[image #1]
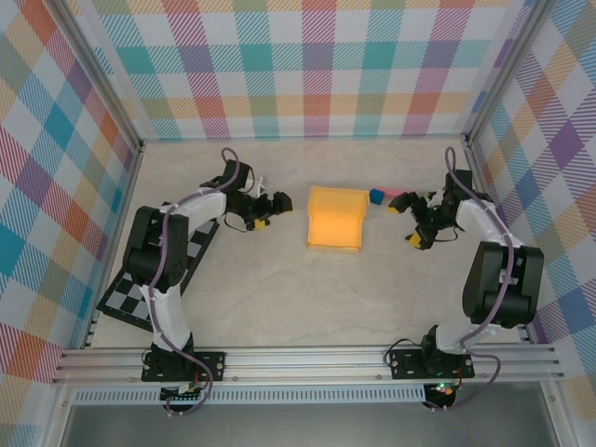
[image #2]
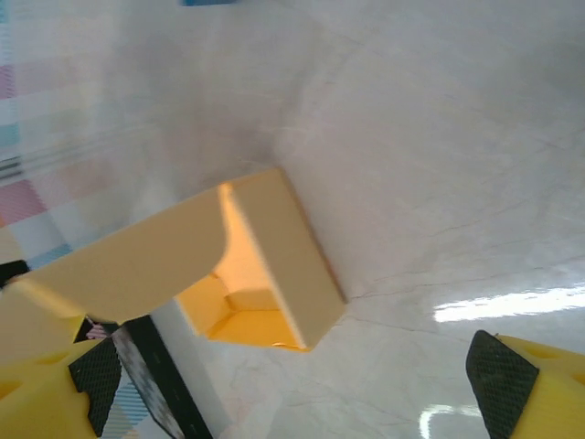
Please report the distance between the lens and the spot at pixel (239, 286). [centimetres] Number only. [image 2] 32.1
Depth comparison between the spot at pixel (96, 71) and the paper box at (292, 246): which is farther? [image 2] spot at pixel (96, 71)
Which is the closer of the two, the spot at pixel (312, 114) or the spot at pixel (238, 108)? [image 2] spot at pixel (312, 114)
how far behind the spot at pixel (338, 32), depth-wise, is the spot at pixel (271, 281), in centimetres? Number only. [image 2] 4.5
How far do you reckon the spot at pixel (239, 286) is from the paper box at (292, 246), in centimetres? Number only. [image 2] 12.4
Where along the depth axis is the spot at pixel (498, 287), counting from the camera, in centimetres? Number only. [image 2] 15.9
